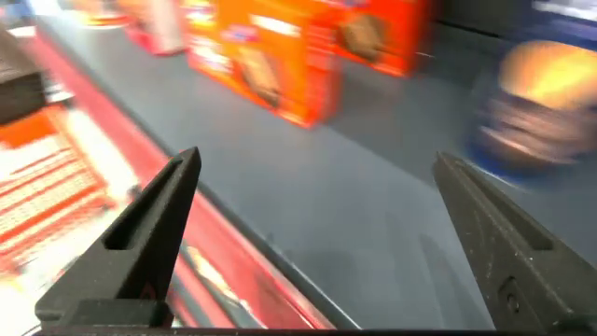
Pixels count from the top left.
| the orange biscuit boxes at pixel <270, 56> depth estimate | 0.246 m |
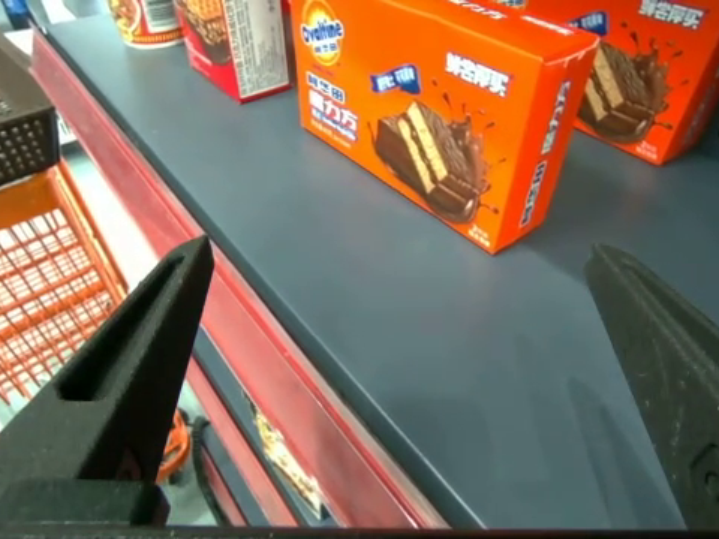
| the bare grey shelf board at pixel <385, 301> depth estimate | 0.222 m |
